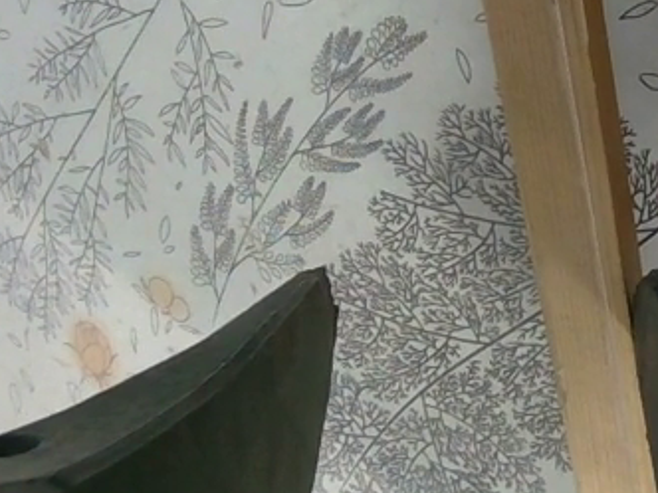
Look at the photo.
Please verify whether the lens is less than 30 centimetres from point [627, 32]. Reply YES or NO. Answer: YES
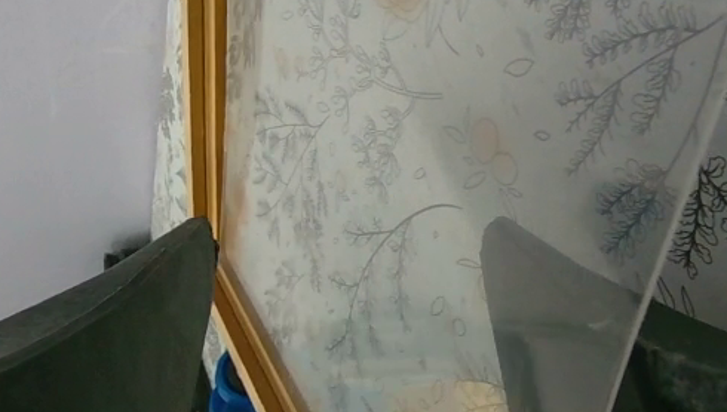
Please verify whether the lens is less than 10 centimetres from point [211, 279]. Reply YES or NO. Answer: NO
